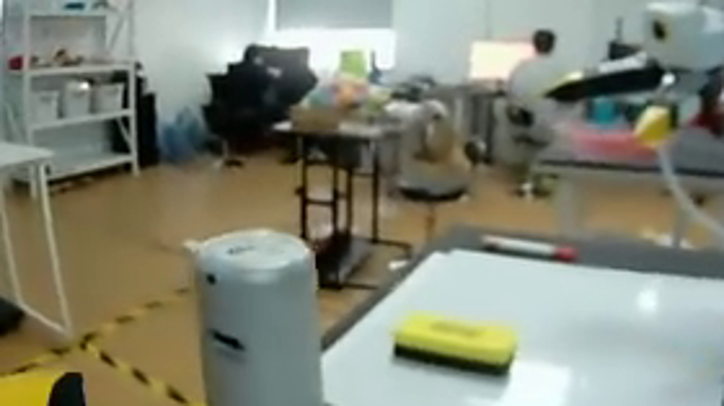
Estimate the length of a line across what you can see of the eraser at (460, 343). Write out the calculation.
Real span ≈ 11.3 cm
Edges: (393, 331), (516, 354)
Span in pixels = sqrt((516 - 393)^2 + (354 - 331)^2) = 125 px
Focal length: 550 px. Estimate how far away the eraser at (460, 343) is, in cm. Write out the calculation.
Depth = focal length * real span / span in pixels = 550 * 11.3 / 125 = 49.7 cm
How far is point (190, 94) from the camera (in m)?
5.38
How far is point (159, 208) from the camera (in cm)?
349.1
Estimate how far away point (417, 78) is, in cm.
522.6
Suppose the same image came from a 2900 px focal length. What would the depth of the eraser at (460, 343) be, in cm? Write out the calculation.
Depth = focal length * real span / span in pixels = 2900 * 11.3 / 125 = 262.2 cm
